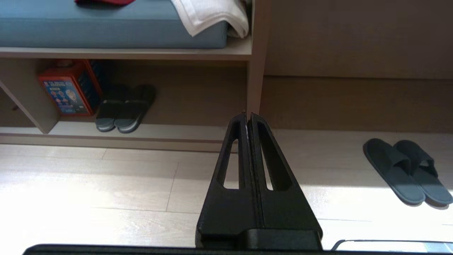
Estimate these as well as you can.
Input: I'm curious how wide the grey slipper fabric @ <140, 97> is.
Output: 10.1 centimetres
Input: Give an estimate of the distance between the blue cushion @ <43, 23> and the grey slipper fabric @ <140, 97>.
Output: 42.8 centimetres
Input: How far from the camera would you say the blue cushion is?
Output: 59.7 centimetres
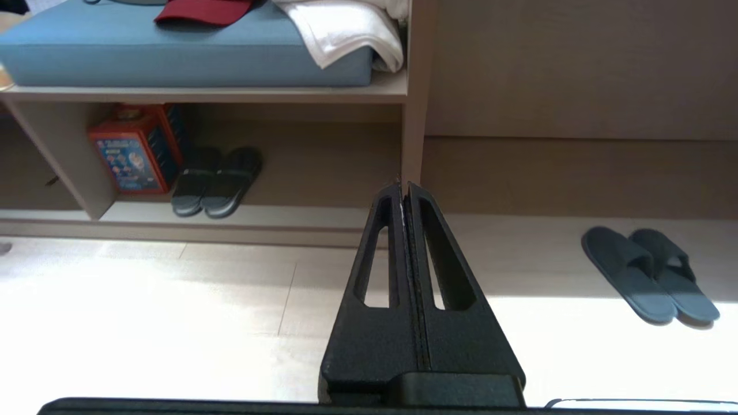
Input: I'm curious how wide the slipper @ <621, 260> is.
Output: 10.9 centimetres
Input: Give an estimate of the distance between the slipper @ <621, 260> and the white towel @ <342, 25>.
Output: 79.7 centimetres
Input: How far from the camera would you say the slipper @ <621, 260> is?
Output: 86.2 centimetres
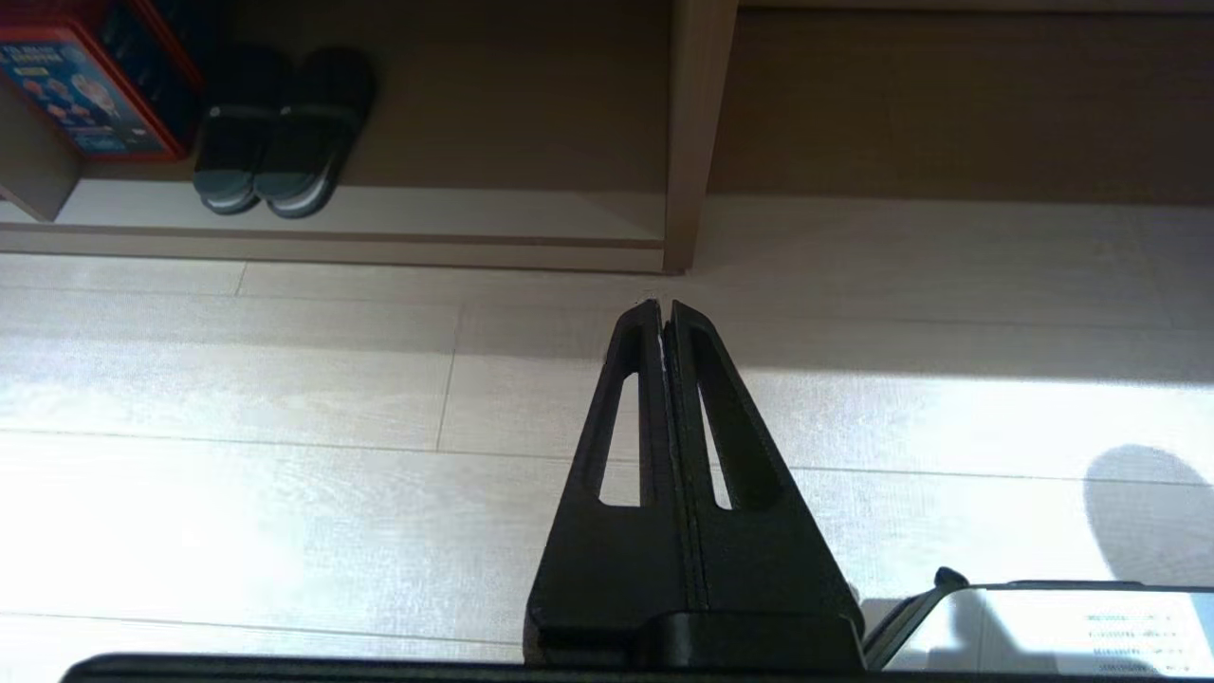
Input: How far from the camera would you say the slipper @ <330, 91> is?
Output: 81.7 centimetres
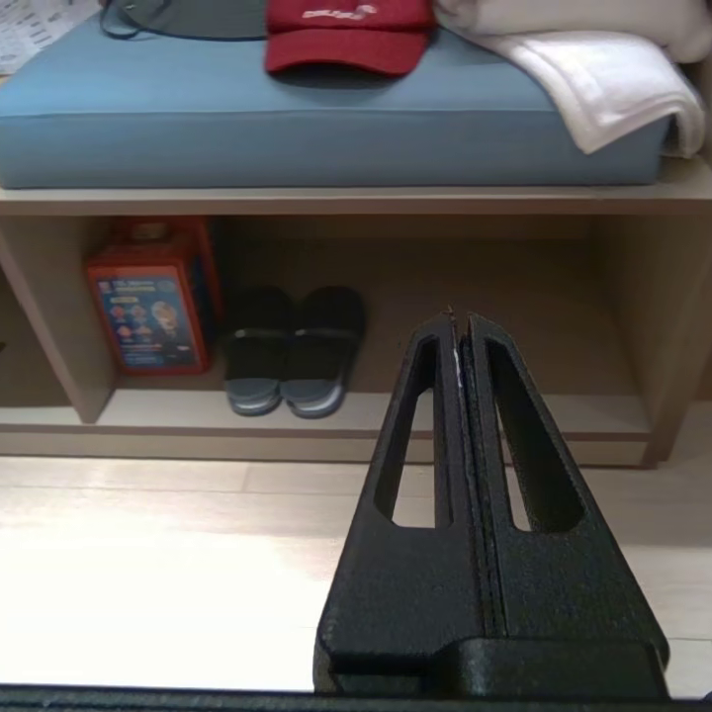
Input: How far from the camera would you say the white towel @ <613, 82> is?
Output: 60.9 centimetres
